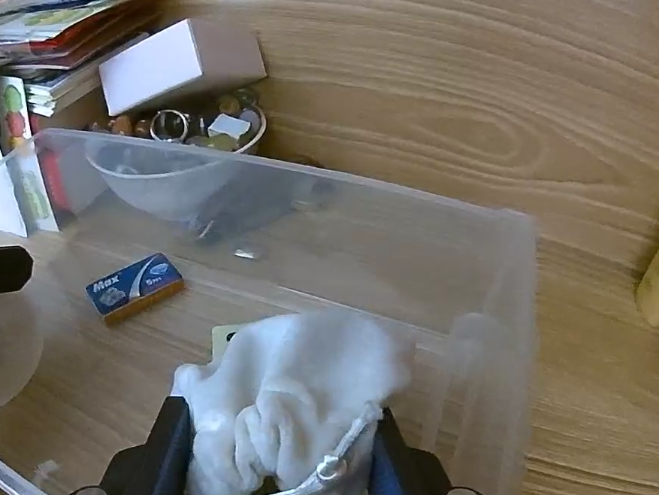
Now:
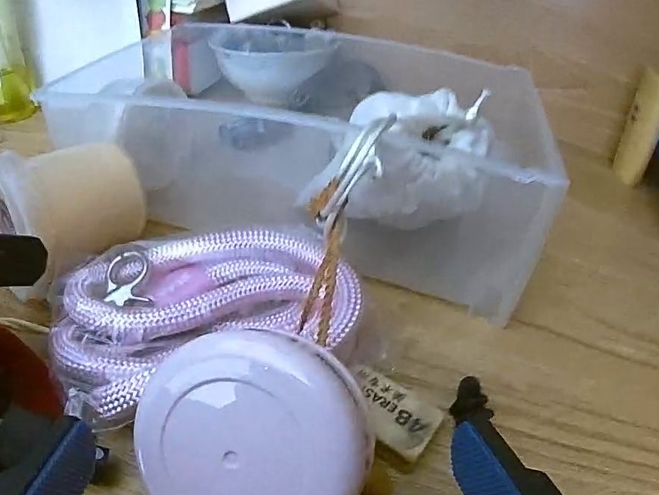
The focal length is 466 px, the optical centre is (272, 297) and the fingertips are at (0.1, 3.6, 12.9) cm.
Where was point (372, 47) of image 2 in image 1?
[291, 174]
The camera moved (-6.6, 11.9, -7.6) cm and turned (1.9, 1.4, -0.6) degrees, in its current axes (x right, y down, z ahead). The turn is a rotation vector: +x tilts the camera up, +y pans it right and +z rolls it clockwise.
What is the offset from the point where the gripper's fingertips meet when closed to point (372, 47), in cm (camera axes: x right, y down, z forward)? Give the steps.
Same point in image 1: (291, 174)
Lens distortion: too large to triangulate
Depth ≈ 27.0 cm
Right of the camera ≈ 6.6 cm
Down from the camera ≈ -16.5 cm
Offset = (right, down, depth) - fingertips = (6.6, -16.5, 27.0) - (0.1, 3.6, 12.9) = (6.5, -20.1, 14.1) cm
Between the fingers? no
